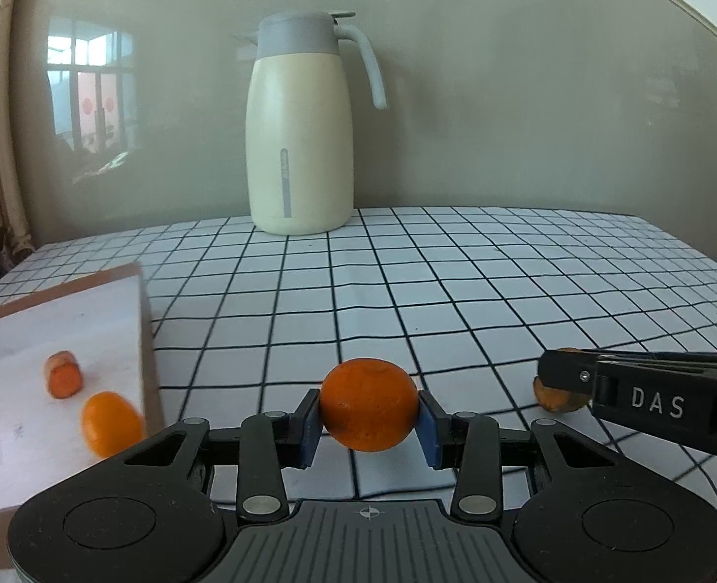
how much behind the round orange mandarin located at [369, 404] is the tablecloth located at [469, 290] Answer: approximately 7.3 inches
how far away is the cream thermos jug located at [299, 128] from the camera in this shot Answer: approximately 14.7 inches
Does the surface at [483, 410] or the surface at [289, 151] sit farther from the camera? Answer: the surface at [289, 151]
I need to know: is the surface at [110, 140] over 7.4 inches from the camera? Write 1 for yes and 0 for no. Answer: 1
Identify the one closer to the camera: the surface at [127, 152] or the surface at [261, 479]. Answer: the surface at [261, 479]
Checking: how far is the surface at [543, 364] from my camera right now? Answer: approximately 6.5 inches
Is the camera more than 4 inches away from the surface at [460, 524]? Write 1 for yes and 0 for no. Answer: 0
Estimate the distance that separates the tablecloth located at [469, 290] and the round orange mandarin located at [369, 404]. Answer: approximately 8.3 inches
